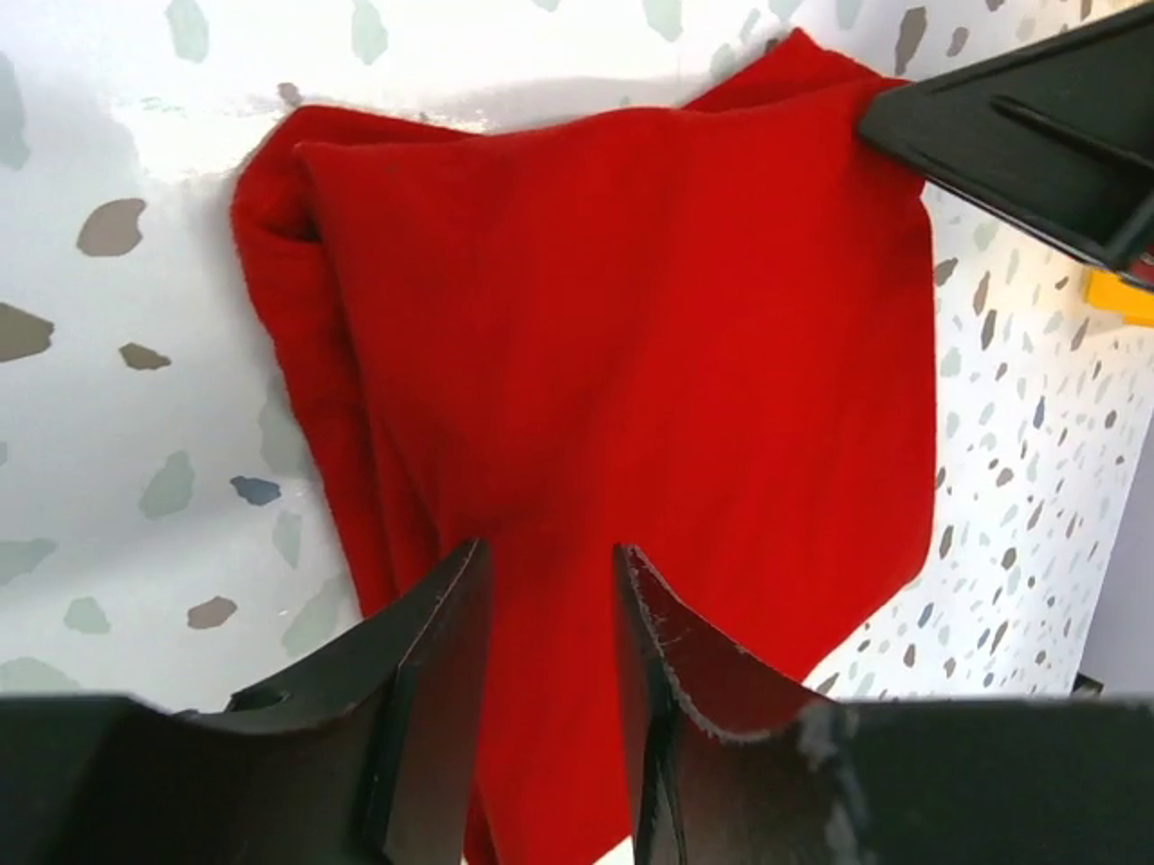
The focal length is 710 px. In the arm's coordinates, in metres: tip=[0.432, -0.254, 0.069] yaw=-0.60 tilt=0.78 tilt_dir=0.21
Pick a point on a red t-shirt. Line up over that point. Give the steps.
Red t-shirt: at (668, 361)
Going straight down, the gripper lands at: (502, 520)
Error right in the picture ≈ 0.051 m
Error up in the picture ≈ 0.031 m
Picture right, in the arm's axes = (cos(yaw), sin(yaw)) = (cos(-0.60), sin(-0.60)) = (0.825, -0.565)
Picture up, in the arm's axes = (-sin(yaw), cos(yaw)) = (0.565, 0.825)
Move = error right * picture right + error up * picture up = 0.051 * (0.825, -0.565) + 0.031 * (0.565, 0.825) = (0.060, -0.003) m
Goal = tip + move = (0.432, -0.254) + (0.060, -0.003) = (0.492, -0.257) m
Length of the move = sqrt(0.060^2 + (-0.003)^2) = 0.060 m
Lined up before the move (within 0.02 m)? 0.060 >= 0.02, so no
